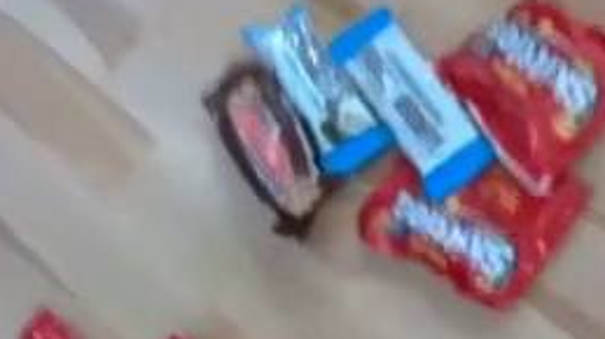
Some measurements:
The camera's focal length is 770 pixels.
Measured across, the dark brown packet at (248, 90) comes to 3.2 cm.
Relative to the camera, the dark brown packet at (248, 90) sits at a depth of 35.7 cm.
